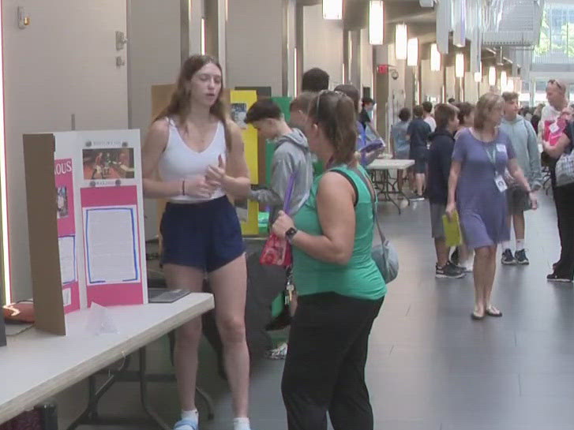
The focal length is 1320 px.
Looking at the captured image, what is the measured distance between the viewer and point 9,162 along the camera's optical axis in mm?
7894

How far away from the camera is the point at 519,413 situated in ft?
21.4

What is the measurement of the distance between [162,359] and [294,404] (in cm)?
387

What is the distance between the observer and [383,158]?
22.3 m

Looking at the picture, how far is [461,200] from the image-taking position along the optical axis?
377 inches

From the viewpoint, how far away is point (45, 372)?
13.9 feet

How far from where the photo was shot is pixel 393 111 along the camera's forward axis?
95.9 ft

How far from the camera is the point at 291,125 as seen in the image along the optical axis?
736 cm

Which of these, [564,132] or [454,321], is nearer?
[454,321]

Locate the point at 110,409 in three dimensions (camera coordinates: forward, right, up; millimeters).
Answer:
(6768, -880, -982)

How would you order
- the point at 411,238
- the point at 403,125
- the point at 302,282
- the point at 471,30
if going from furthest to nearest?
the point at 471,30 > the point at 403,125 > the point at 411,238 > the point at 302,282

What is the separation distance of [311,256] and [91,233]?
113 centimetres

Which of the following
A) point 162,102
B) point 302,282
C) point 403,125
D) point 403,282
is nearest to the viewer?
point 302,282

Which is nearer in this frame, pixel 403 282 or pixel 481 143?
pixel 481 143

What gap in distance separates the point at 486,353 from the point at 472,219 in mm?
1503

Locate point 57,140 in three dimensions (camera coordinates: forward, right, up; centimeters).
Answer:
(510, -85, 28)

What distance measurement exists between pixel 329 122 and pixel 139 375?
1913mm

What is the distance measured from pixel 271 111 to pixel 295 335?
7.64 ft

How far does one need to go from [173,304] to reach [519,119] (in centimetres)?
720

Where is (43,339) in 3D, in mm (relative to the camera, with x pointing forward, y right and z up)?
(4881, -868, -453)

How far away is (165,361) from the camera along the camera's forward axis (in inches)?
330

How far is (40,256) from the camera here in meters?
4.96
